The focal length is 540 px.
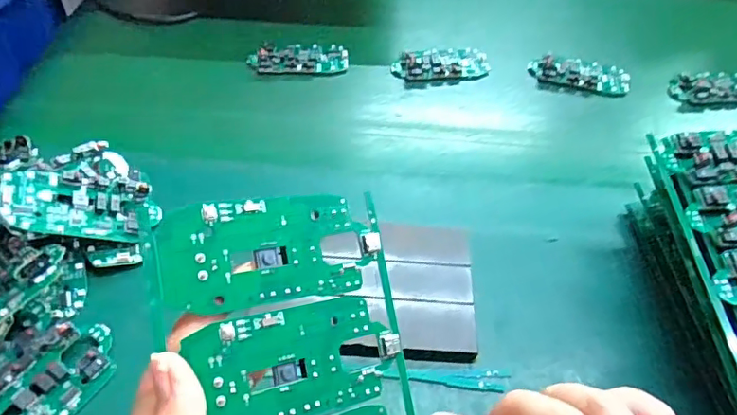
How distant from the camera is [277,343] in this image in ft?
0.74

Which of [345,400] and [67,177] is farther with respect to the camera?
[67,177]

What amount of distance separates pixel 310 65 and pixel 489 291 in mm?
284

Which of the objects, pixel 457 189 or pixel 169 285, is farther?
pixel 457 189

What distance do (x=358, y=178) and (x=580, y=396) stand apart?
9.94 inches

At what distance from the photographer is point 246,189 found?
1.376 feet

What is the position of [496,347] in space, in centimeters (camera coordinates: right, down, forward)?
(8.4, 9.1, 35.6)

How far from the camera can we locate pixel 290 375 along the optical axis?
226 mm

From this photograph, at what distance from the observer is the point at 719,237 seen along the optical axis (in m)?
0.32

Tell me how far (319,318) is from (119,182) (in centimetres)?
22.2

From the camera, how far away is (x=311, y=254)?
0.798 feet

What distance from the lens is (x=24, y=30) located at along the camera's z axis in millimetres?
718

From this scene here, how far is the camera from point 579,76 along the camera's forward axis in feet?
1.74

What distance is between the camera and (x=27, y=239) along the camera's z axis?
0.34m

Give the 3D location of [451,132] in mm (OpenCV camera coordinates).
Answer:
(75, -68, 490)

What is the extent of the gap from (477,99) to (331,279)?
1.067ft

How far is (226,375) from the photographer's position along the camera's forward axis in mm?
211

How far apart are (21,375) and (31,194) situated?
0.366ft

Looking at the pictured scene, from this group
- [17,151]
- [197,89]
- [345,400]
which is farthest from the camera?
[197,89]

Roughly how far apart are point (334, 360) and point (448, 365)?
133 mm

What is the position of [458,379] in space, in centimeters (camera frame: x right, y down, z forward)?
(5.7, 10.8, 34.1)

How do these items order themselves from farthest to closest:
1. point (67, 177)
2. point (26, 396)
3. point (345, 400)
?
point (67, 177), point (26, 396), point (345, 400)
